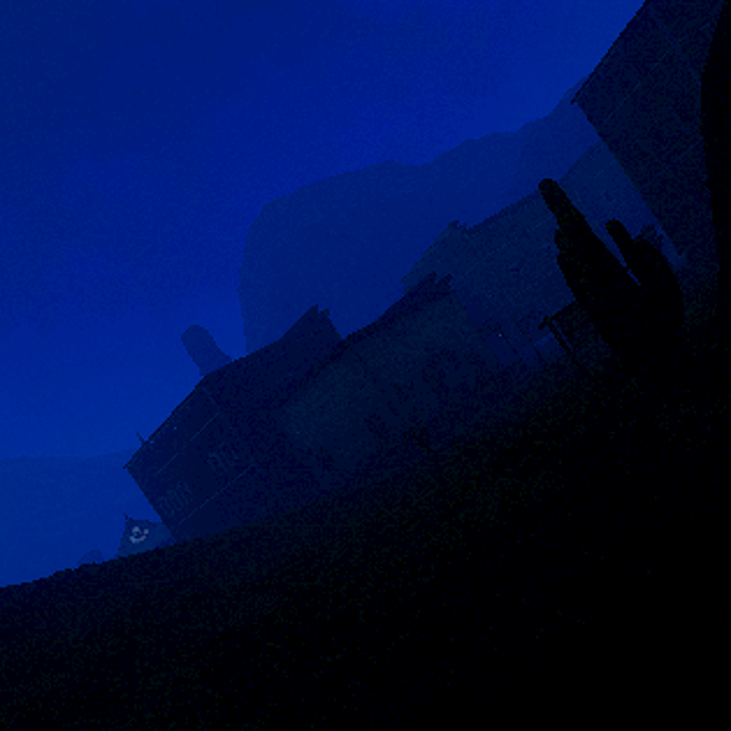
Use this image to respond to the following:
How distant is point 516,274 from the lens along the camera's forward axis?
65702mm

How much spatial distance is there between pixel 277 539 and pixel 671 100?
26457 millimetres

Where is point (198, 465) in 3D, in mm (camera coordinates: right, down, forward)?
(-11474, 6996, 53665)

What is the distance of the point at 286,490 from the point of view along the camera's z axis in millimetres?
49092

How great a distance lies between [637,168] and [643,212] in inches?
1494

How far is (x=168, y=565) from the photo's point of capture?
103 feet

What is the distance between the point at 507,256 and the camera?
6004 cm

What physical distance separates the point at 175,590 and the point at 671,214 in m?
29.7

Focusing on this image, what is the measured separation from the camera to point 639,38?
33177mm

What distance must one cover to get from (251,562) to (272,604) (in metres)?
8.57

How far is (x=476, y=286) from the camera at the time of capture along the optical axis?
6199 centimetres

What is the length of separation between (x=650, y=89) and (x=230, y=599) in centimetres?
2903

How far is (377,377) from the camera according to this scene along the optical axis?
41.9 m

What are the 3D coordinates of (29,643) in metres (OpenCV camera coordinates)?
(-10.30, 8.64, 24.37)

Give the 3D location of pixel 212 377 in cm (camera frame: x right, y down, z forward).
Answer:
(-981, 78, 5009)

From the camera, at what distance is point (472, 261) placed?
199ft

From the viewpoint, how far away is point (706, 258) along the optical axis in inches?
1355
